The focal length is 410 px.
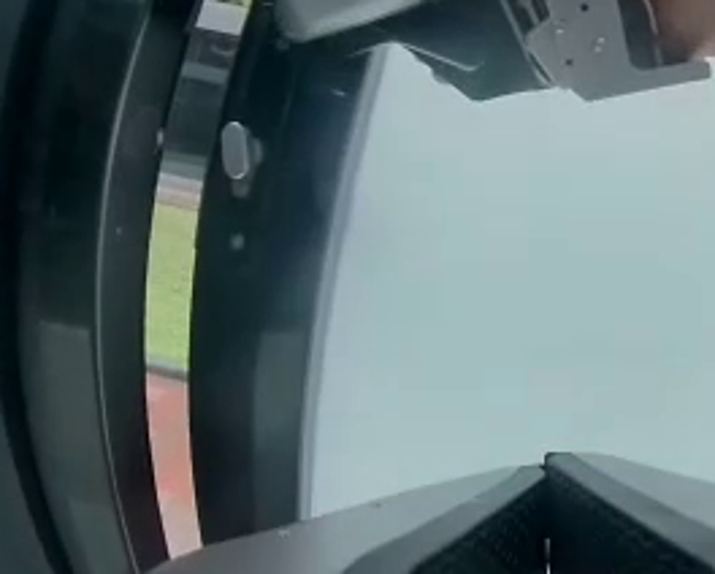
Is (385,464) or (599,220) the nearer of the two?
(599,220)

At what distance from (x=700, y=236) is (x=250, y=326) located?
314 millimetres

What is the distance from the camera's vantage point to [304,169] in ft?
0.793

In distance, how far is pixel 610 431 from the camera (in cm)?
26.7

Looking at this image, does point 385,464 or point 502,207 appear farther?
point 385,464

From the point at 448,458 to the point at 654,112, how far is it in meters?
0.293

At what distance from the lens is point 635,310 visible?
241mm

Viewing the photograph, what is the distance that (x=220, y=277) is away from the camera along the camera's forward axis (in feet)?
0.853

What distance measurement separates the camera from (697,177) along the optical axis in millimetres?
210

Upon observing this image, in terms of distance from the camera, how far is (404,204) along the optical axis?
0.251 meters

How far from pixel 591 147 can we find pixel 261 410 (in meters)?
0.279

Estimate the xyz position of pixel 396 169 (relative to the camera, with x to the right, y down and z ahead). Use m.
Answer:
(0.021, -0.071, 0.246)

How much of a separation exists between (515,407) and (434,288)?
10.7cm

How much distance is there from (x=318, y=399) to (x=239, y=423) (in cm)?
5.5

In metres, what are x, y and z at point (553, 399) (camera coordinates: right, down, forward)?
(0.135, 0.086, 0.268)

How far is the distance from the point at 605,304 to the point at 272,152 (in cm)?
23.5

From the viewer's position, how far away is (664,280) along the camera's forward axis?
232mm

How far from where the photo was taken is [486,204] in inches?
9.56

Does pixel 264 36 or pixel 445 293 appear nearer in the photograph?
pixel 264 36

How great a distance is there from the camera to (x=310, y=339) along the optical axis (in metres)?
0.274

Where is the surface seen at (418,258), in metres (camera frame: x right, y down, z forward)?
(0.037, -0.018, 0.257)
